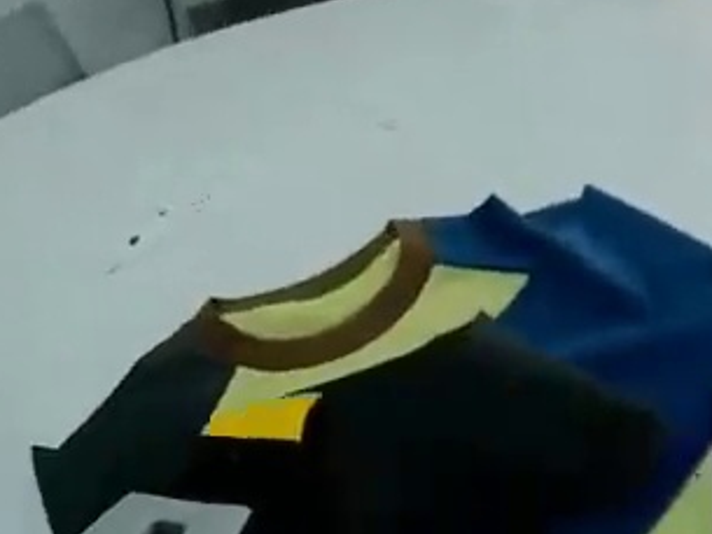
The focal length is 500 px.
Operator: What's the distance from my viewpoint to the collar at [318, 350] in mm?
Robot: 235
Operator: What's the distance from my viewpoint to the spot at [489, 334] in mm?
Robot: 217
Operator: What's the distance from my viewpoint to the spot at [250, 129] in mm?
Robot: 445
Operator: What's the distance from my viewpoint to the broad white table at [533, 94] in mm?
Robot: 409
Operator: What's the distance from my viewpoint to the spot at [398, 385] in mm?
Robot: 211
Operator: What's the distance from my viewpoint to the spot at [260, 138] in mm?
Robot: 427
Operator: Determine whether the spot at [517, 441] or the spot at [636, 103] is closer to the camera.
Robot: spot at [517, 441]
Operator: Estimate the distance that separates the collar at [318, 350] and the broad white table at [533, 94]. Give it in mm.
Robot: 317
